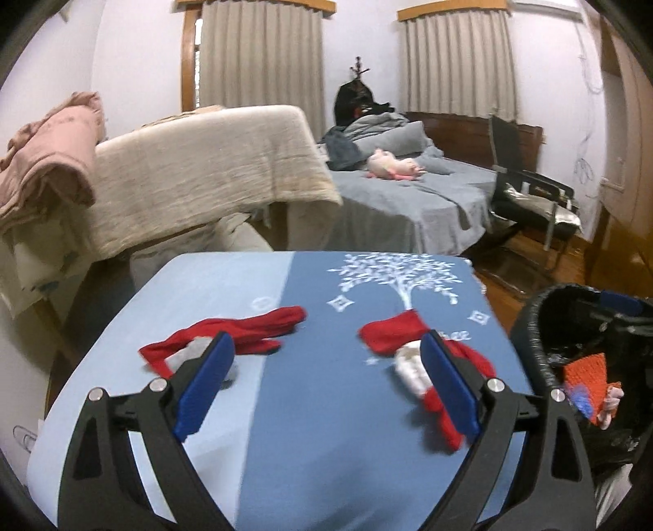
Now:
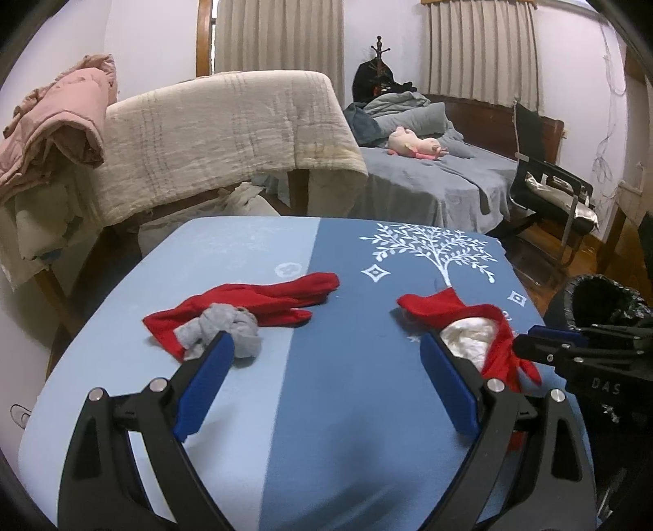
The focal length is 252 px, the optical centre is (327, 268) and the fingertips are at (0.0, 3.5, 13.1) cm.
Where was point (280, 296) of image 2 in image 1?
[254, 328]
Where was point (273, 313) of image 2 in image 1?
[248, 342]
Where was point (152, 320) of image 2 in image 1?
[146, 350]
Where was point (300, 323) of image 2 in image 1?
[271, 351]
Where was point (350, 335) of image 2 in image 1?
[315, 360]
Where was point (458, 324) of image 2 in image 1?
[412, 345]
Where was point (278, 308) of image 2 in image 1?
[252, 338]
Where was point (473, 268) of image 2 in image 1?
[436, 291]
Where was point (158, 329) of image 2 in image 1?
[151, 358]
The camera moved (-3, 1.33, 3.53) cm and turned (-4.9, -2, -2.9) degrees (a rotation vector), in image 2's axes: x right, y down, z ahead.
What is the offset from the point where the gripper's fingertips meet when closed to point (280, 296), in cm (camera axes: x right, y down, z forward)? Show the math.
Match in image 1: (254, 328)
Lens distortion: too large to triangulate
Depth by eye ~ 24.1 cm
Right of the camera = (x - centre x) * depth / focal length = (280 - 327) * 24.1 / 252 = -4.5 cm
Down from the camera = (y - centre y) * depth / focal length = (296 - 268) * 24.1 / 252 = 2.7 cm
From the fingertips = (right, down, depth) - fingertips = (-4.5, 2.7, 24.1) - (0.0, 3.5, 13.1) = (-4.5, -0.8, 11.0) cm
Would closing now pinch that exact spot? no
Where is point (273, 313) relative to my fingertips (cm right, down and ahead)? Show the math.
Match in image 1: (248, 342)
Lens distortion: too large to triangulate
Depth by eye ~ 22.9 cm
Right of the camera ~ -5.1 cm
Down from the camera ~ 4.2 cm
From the fingertips = (right, down, depth) - fingertips = (-5.1, 4.2, 22.9) - (0.0, 3.5, 13.1) = (-5.1, 0.7, 9.8) cm
Would closing now pinch that exact spot? no
